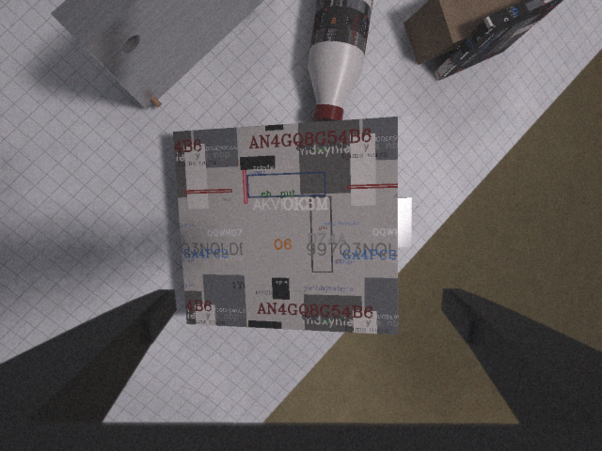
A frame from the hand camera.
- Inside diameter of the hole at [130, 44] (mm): 16
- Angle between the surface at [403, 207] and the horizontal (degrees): 0
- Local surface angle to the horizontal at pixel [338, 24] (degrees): 21
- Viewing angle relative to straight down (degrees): 14
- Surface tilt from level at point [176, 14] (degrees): 90
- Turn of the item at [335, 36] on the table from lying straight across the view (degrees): 82
